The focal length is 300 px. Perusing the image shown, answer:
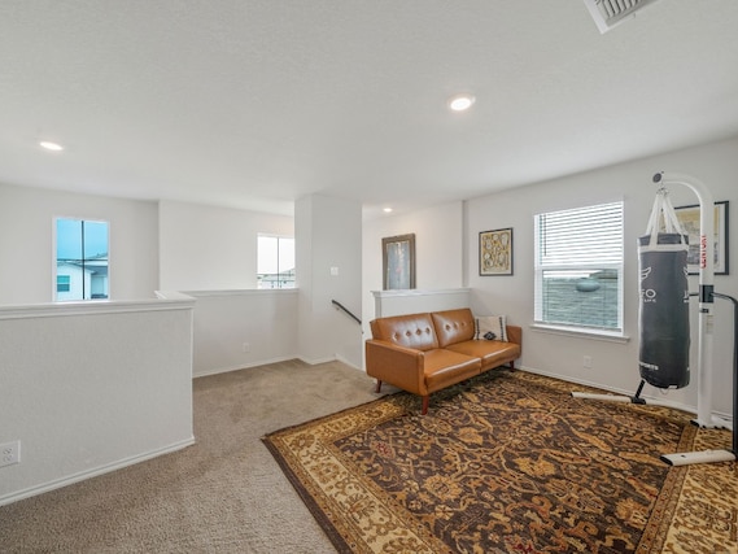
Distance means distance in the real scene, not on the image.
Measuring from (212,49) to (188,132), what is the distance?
1.17 metres

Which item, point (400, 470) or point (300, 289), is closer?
point (400, 470)

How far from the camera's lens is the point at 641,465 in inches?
80.4

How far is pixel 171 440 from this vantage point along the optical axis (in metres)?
2.30

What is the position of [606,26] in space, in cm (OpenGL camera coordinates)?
(111, 116, -139)

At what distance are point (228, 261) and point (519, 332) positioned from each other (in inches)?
195

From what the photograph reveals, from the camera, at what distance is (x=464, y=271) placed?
4.86 m

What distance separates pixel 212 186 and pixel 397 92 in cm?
316

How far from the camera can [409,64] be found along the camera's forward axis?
5.62 ft

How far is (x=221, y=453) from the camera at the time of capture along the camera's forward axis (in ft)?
7.38

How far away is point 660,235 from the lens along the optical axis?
7.62 ft

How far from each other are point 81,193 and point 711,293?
24.4 feet

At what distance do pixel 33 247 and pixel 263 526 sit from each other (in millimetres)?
5233

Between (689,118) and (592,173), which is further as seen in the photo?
(592,173)

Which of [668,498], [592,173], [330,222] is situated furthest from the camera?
[330,222]

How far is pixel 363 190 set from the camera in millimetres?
4265

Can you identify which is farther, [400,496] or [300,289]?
[300,289]

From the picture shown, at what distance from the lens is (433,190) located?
4301 millimetres

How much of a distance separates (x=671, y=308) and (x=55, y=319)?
4.28 metres

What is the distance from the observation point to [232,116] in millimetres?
2290

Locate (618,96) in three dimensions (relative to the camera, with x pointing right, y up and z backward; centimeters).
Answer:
(168, 121, -200)

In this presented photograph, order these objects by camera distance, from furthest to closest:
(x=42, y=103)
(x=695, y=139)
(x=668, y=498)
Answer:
(x=695, y=139) > (x=42, y=103) > (x=668, y=498)

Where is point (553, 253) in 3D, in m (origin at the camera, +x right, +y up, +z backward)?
(2.40, 0.30, -3.88)
